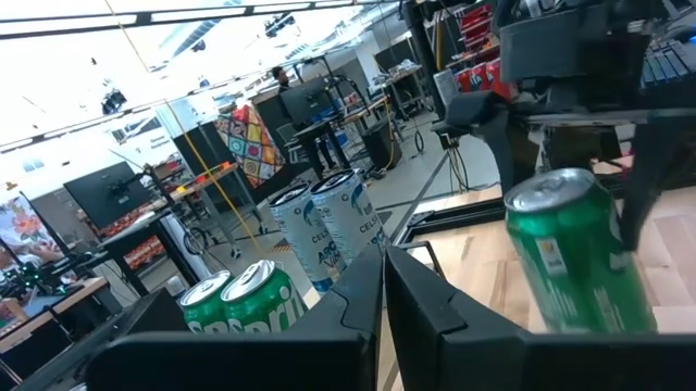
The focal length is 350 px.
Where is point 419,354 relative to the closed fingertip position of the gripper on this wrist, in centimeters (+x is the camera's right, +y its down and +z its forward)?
(0.4, 1.2, -3.9)

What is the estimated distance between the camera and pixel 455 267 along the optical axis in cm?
66.7

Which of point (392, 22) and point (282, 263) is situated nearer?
point (282, 263)

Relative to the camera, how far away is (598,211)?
0.20 metres

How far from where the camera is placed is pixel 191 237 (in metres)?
3.30

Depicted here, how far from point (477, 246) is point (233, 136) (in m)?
5.24

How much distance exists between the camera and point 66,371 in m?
2.07

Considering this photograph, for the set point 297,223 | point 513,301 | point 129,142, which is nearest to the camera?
point 297,223

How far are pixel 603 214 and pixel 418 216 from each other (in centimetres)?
70.5

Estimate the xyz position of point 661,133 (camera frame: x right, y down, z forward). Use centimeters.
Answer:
(16.9, -3.6, 19.0)

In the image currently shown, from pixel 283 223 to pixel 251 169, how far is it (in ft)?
17.61

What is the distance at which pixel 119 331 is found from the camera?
2.01 metres

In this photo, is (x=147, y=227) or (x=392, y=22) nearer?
(x=147, y=227)

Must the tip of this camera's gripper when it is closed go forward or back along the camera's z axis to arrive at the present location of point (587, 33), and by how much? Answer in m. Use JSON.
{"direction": "forward", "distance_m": 0.070}

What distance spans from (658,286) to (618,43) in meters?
0.40

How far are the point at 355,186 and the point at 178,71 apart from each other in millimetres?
5248

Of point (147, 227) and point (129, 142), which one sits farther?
point (129, 142)

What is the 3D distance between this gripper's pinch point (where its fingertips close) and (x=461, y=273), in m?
0.58

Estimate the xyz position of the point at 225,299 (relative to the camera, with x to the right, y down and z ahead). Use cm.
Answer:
(-10.9, 8.8, 30.5)

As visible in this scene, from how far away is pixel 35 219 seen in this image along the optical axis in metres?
3.19

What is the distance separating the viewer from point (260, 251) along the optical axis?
388.1 cm

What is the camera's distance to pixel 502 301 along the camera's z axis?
535 mm

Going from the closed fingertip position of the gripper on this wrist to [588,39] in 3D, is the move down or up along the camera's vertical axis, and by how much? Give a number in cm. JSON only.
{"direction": "up", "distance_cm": 10.1}

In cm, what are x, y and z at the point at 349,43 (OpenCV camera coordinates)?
(-2.3, -235.9, 534.8)

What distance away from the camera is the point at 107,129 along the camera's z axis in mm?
4355

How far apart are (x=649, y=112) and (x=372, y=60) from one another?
560.3 centimetres

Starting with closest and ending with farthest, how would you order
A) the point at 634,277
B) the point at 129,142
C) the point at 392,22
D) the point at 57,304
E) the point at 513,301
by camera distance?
1. the point at 634,277
2. the point at 513,301
3. the point at 57,304
4. the point at 129,142
5. the point at 392,22
